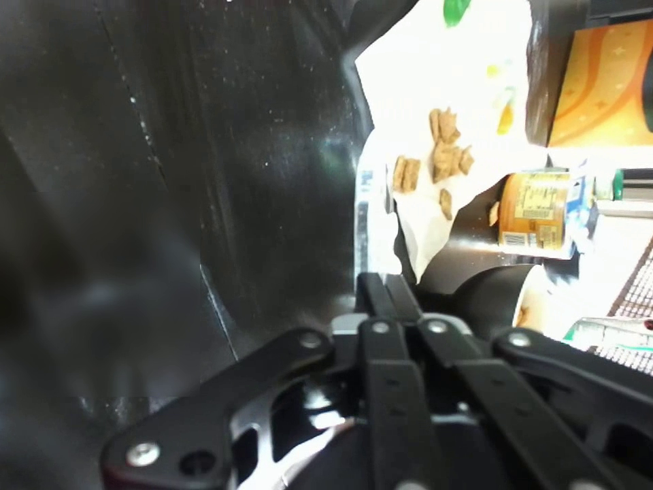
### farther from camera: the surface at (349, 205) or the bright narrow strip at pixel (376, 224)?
the surface at (349, 205)

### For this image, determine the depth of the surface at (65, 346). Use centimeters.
14.4 centimeters

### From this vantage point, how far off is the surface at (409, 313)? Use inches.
5.6 inches

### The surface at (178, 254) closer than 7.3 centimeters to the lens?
no

